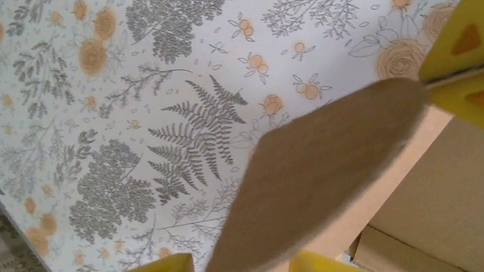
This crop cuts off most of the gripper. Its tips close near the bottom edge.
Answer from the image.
1. The gripper tips — how far from the cardboard at [426, 241] in cm?
24.7 centimeters
